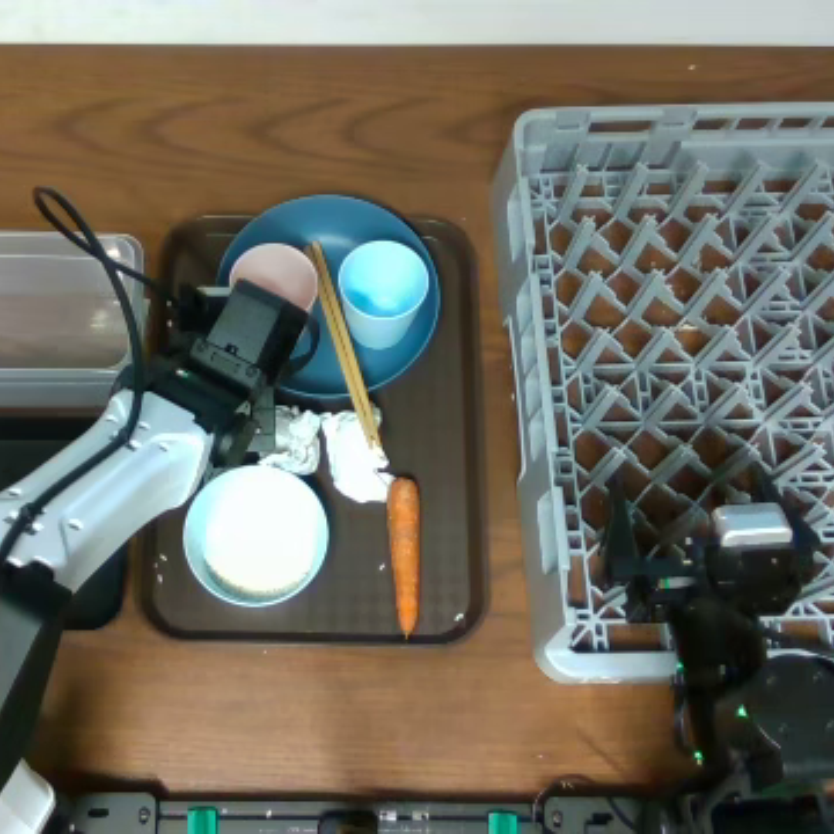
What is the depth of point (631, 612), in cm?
73.0
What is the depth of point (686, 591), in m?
0.691
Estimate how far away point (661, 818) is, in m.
0.702
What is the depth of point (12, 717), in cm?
45.7
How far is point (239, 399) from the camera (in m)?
0.647
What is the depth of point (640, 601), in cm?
70.0
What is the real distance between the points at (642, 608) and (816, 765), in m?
0.159
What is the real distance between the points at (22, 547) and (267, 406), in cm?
36.6
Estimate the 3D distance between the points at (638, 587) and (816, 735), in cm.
14.7
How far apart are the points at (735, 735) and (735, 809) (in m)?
0.059
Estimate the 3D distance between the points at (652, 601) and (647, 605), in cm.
1.1
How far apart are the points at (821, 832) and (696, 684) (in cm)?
10.8
